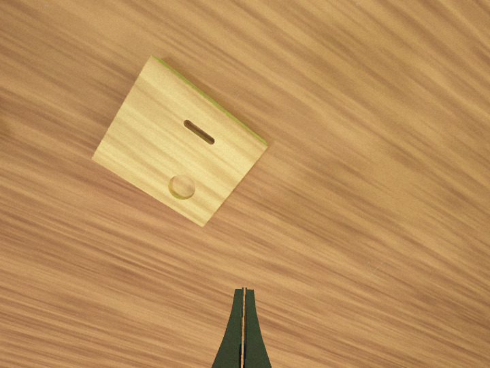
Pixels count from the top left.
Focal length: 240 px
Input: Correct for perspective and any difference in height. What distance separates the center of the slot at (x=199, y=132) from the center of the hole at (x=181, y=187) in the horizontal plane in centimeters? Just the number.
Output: 4
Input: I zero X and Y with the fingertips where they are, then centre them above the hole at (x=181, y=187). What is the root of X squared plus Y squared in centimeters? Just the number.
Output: 5
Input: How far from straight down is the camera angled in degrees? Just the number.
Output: 22
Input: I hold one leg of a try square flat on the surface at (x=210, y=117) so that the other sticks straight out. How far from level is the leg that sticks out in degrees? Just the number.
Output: 90
